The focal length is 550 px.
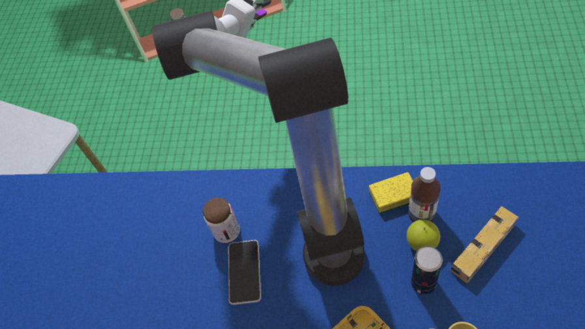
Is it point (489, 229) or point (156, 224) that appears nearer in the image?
point (489, 229)

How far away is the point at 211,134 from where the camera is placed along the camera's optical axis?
7.856 feet

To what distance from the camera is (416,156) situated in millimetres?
2207

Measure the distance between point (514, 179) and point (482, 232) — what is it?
0.187 meters

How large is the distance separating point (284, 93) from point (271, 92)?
0.019m

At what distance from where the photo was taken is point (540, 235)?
1.219m

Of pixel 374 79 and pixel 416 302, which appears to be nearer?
pixel 416 302

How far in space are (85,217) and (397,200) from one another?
77.2 centimetres

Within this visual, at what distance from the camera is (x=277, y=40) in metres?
2.658

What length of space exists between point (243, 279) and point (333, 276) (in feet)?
0.670

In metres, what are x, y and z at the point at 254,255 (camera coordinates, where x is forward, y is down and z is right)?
(1.267, 0.208, -0.086)

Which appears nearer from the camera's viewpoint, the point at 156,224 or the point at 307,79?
the point at 307,79

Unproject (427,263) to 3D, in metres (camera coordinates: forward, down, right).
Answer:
(1.075, 0.192, 0.263)

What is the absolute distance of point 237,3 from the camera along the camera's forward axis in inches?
44.65

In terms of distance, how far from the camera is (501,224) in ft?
3.950

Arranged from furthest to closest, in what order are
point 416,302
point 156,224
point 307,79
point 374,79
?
point 374,79, point 156,224, point 416,302, point 307,79

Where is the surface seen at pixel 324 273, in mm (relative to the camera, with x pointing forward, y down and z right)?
(1195, 234, 68)

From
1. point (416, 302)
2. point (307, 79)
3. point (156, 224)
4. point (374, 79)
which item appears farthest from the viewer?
point (374, 79)

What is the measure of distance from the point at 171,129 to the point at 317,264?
141.2cm

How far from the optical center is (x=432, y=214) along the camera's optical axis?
1.230 meters

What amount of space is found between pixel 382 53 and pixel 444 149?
0.579 meters

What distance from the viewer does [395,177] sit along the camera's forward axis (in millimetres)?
1305

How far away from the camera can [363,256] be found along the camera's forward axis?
120.7 cm
